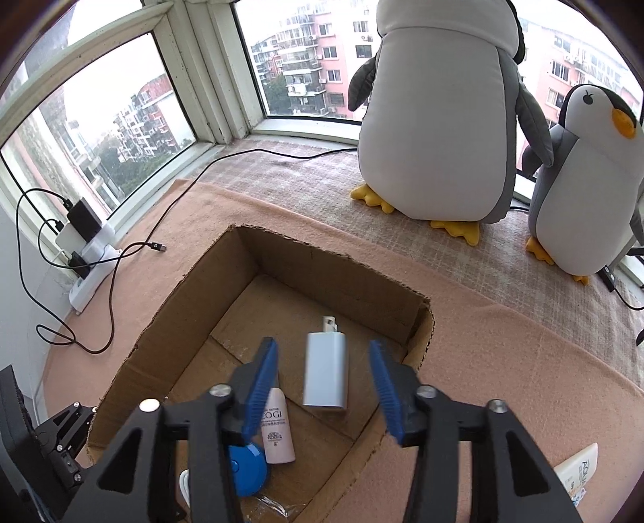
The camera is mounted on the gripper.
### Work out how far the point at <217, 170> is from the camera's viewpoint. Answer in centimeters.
38.5

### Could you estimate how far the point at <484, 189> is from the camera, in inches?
7.2

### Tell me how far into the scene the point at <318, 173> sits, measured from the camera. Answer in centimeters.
32.3

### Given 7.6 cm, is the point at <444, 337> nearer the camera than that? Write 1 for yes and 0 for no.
0

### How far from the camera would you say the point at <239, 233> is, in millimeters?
194

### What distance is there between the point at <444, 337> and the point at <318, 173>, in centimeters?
26.3

